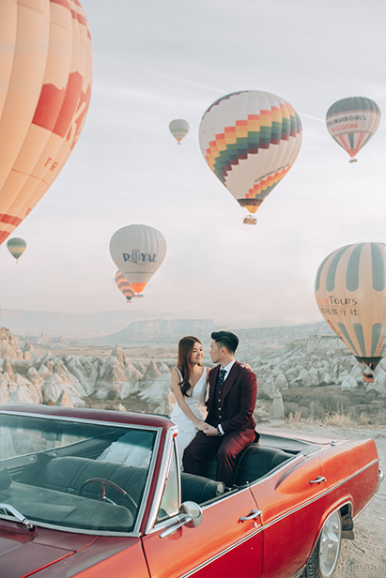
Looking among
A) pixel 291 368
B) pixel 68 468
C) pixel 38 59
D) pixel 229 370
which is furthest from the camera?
pixel 291 368

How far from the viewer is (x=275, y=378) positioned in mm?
25125

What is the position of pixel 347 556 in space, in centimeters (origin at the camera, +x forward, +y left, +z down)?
(405, -117, 203)

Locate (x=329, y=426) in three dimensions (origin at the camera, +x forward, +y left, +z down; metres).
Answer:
(9.20, -2.34, 2.37)

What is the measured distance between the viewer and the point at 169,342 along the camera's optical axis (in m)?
60.0

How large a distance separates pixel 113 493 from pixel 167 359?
32.7m

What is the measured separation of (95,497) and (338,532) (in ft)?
7.07

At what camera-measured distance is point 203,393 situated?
14.4 feet

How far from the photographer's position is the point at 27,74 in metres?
9.80

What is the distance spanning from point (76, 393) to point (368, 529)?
52.8 feet

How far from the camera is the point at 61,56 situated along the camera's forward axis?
34.2 feet

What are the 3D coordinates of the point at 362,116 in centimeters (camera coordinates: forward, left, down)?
(3097, -979, -998)

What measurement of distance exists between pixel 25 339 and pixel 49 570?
1777 inches

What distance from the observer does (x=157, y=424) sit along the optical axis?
264cm

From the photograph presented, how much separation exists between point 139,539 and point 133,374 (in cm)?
1940

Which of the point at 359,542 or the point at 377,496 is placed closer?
the point at 359,542

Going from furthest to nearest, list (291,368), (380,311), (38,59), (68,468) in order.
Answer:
1. (291,368)
2. (380,311)
3. (38,59)
4. (68,468)

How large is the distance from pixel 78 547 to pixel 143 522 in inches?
11.9

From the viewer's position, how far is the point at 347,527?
13.0 feet

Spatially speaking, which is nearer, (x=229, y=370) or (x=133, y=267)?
(x=229, y=370)

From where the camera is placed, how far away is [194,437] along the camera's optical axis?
4.06 meters

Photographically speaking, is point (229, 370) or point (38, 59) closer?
point (229, 370)

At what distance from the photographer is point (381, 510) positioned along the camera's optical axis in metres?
5.06
